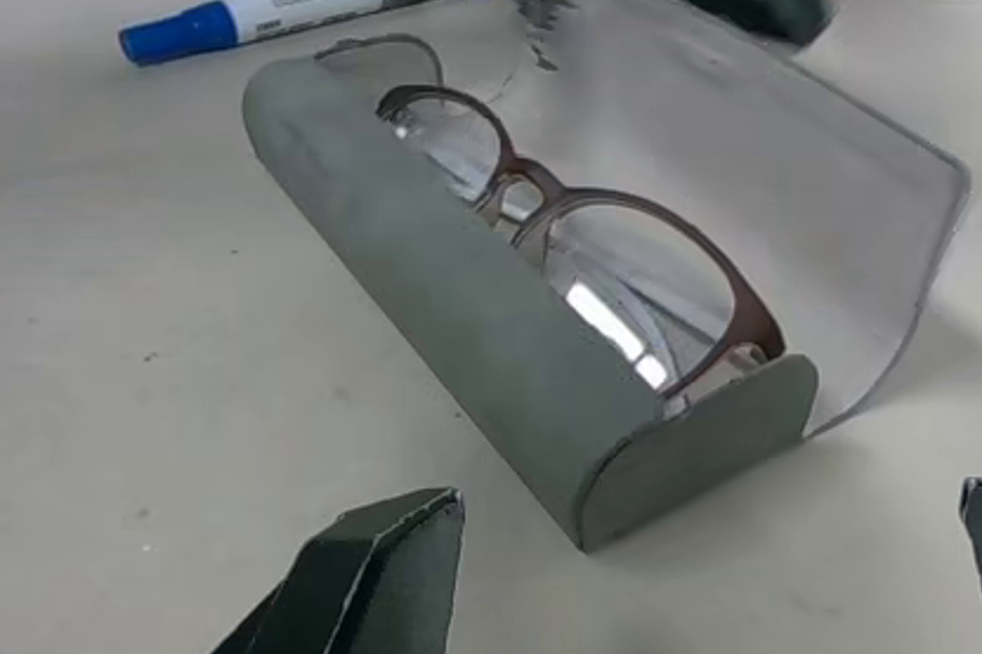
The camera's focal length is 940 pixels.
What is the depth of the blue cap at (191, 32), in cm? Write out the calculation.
Actual span: about 3.1 cm
Opposite edges: (124, 49), (231, 22)
Apparent span = sqrt((231 - 124)^2 + (49 - 22)^2) = 110 px
Depth = focal length * actual span / apparent span = 940 * 3.1 / 110 = 26.5 cm
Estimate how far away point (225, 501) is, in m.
0.162
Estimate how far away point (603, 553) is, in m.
0.162
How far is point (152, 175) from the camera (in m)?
0.227
